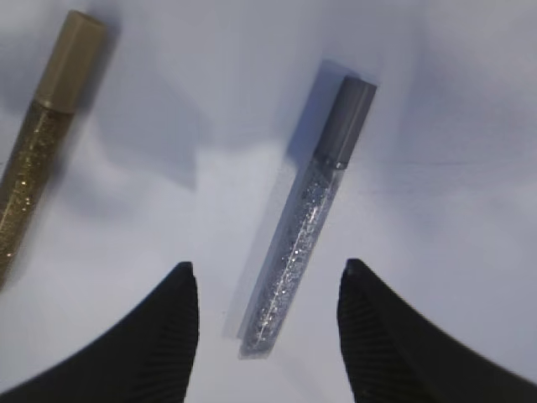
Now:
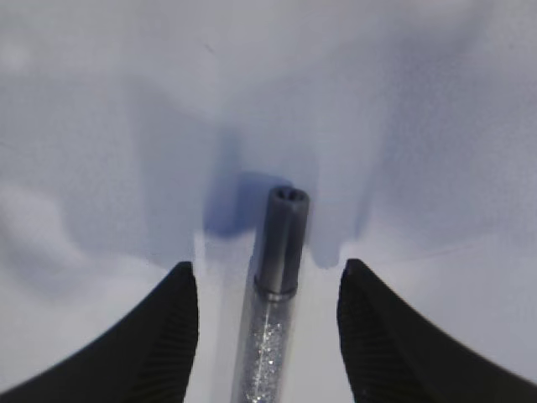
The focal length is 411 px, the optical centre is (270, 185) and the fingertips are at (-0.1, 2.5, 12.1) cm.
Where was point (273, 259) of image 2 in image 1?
[338, 127]
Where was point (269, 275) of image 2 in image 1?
[330, 142]
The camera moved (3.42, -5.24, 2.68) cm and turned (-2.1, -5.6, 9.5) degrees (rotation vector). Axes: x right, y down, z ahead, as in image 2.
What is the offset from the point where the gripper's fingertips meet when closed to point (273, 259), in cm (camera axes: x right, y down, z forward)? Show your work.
Same point in image 1: (338, 127)
Lens distortion: small
Corrected for the turn = (338, 127) rotated by (2.1, 5.6, -9.5) degrees = (368, 96)
Shift in y = 96 - 259 = -163 px
Pixels from centre = 96 - 185 = -89 px
Depth = (focal length * move down - pixels from centre * move ahead) / shift = (411 * (-5.24) - (-89) * 2.68) / (-163) = (-2153.64 - (-238.52)) / (-163) = -1915.12 / (-163) = 11.7 cm
Right of the camera = (x - centre x) * depth / focal length = (273 - 270) * 11.7 / 411 = 0.1 cm
Down from the camera = (y - centre y) * depth / focal length = (259 - 185) * 11.7 / 411 = 2.1 cm
From the fingertips = (right, down, depth) - fingertips = (0.1, 2.1, 11.7) - (-0.1, 2.5, 12.1) = (0.2, -0.4, -0.4) cm
Is that point where the fingertips would close? yes
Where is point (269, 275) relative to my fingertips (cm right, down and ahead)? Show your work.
Same point in image 1: (330, 142)
Lens distortion: small
Corrected for the turn = (330, 142) rotated by (2.1, 5.6, -9.5) degrees = (363, 113)
Shift in y = 113 - 275 = -162 px
Pixels from centre = 113 - 185 = -72 px
Depth = (focal length * move down - pixels from centre * move ahead) / shift = (411 * (-5.24) - (-72) * 2.68) / (-162) = (-2153.64 - (-192.96)) / (-162) = -1960.68 / (-162) = 12.1 cm
Right of the camera = (x - centre x) * depth / focal length = (269 - 270) * 12.1 / 411 = 0.0 cm
Down from the camera = (y - centre y) * depth / focal length = (275 - 185) * 12.1 / 411 = 2.6 cm
From the fingertips = (right, down, depth) - fingertips = (0.0, 2.6, 12.1) - (-0.1, 2.5, 12.1) = (0.1, 0.1, 0.0) cm
Is that point where the fingertips would close? yes
